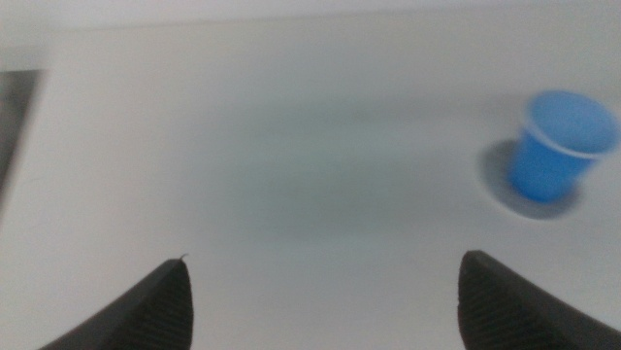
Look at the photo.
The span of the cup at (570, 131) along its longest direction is four inches.
